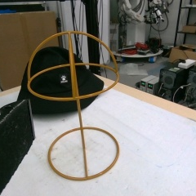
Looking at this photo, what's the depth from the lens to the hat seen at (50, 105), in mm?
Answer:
514 mm
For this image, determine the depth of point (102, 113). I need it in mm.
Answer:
530 mm
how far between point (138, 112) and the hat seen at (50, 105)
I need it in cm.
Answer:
25.8 cm
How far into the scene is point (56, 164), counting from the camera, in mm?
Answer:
371 mm
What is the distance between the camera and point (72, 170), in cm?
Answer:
35.5 cm
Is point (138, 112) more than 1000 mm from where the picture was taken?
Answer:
no
